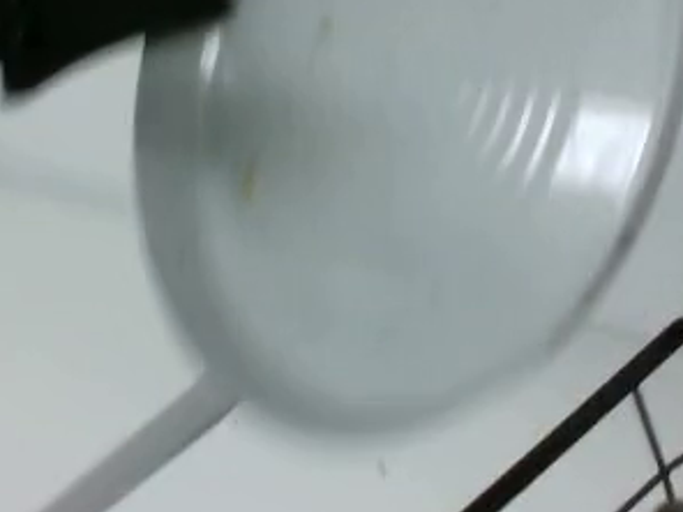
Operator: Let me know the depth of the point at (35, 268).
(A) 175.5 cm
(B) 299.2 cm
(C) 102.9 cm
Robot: C
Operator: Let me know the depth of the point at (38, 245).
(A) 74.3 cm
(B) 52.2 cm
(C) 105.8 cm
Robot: C
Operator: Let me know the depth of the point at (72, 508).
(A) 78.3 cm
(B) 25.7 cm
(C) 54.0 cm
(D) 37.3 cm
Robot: A
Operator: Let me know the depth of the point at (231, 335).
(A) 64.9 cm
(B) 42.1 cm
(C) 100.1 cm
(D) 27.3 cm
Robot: B
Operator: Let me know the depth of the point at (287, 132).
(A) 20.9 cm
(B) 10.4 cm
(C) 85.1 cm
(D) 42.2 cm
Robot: D
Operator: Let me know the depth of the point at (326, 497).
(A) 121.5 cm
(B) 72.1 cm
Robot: B
